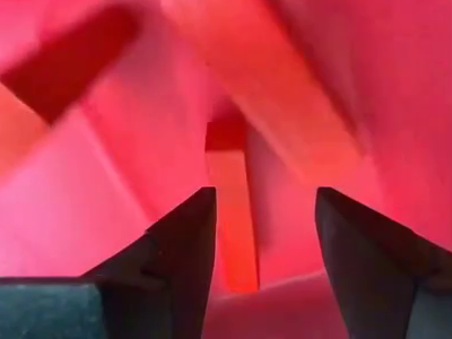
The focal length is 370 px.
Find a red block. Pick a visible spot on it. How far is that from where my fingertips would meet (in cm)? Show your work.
Where the fingertips would meet: pixel (267, 203), depth ≈ 11.0 cm
Red block: pixel (222, 15), depth ≈ 11.4 cm
Forward = object depth - fingertip depth = 11.4 - 11.0 = 0.4 cm
Right of the fingertips ≈ -1.4 cm
Down from the fingertips ≈ -5.8 cm
Total distance = √(forward² + right² + down²) = √(0.4² + (-1.4)² + (-5.8)²) = 6.0 cm
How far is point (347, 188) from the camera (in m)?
0.167
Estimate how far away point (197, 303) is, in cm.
7.8
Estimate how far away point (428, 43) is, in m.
0.134
